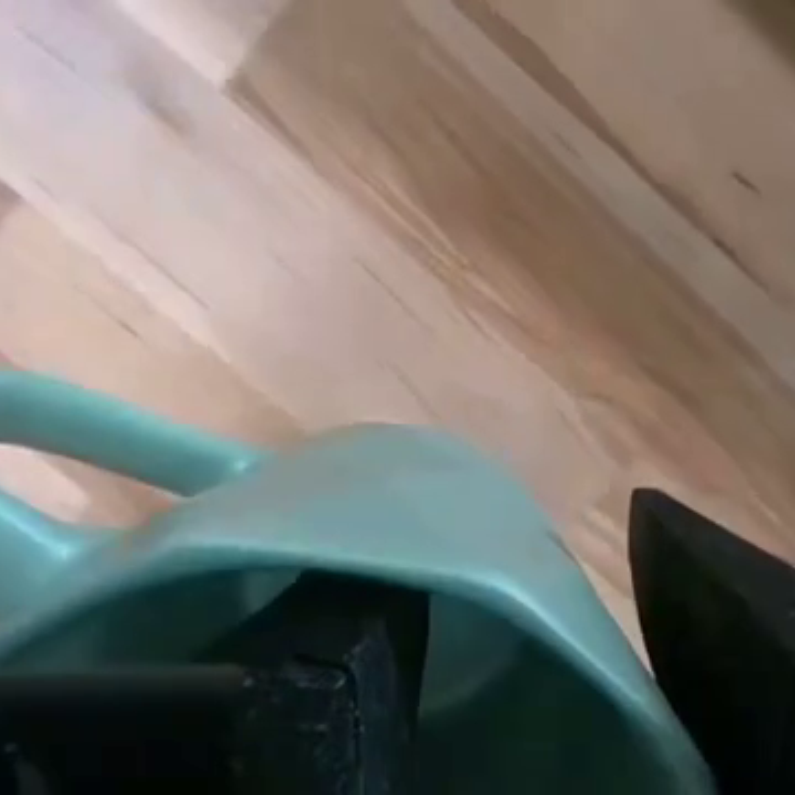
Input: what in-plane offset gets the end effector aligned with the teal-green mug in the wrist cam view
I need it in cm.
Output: 2.3 to the left, 0.9 up
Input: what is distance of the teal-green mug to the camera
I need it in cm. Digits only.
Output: 9.6
